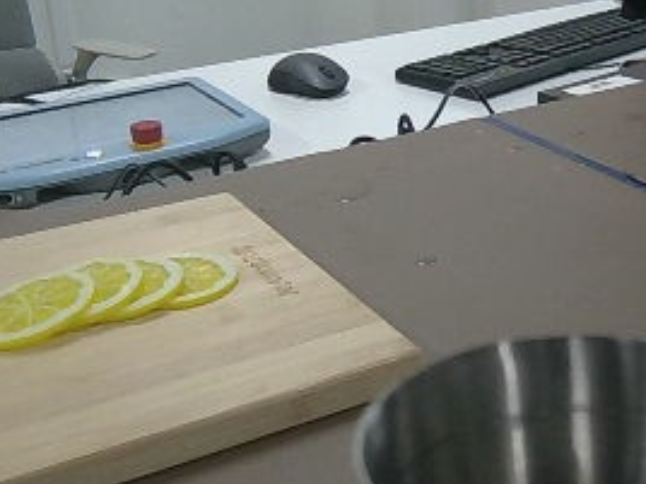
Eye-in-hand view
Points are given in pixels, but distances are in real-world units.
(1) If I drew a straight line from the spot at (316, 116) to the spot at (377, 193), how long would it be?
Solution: About 0.521 metres apart.
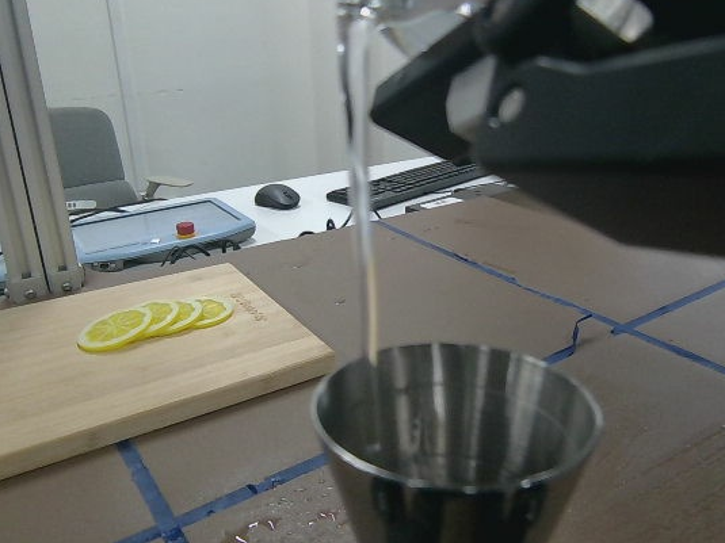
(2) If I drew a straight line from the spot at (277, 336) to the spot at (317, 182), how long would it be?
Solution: About 1.035 metres apart.
